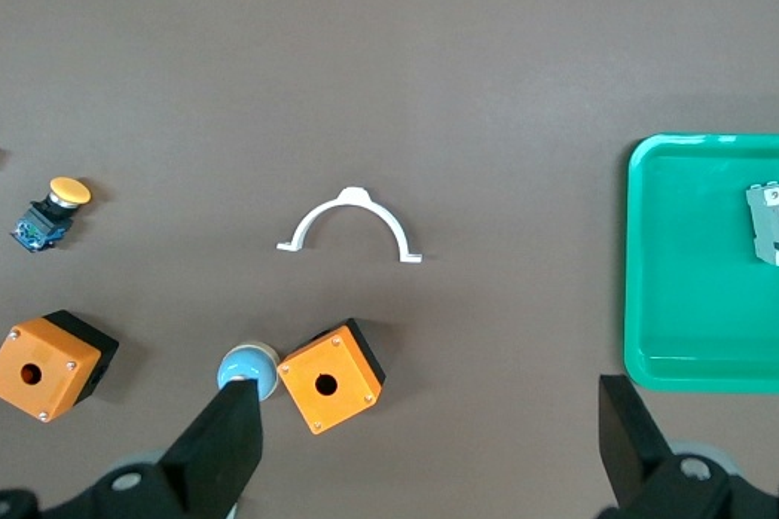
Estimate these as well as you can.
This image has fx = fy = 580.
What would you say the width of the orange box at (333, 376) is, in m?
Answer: Close to 0.09 m.
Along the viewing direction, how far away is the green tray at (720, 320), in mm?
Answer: Somewhere near 607 mm.
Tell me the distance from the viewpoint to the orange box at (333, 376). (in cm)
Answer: Roughly 56 cm.
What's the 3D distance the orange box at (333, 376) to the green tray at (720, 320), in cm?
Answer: About 40 cm apart.
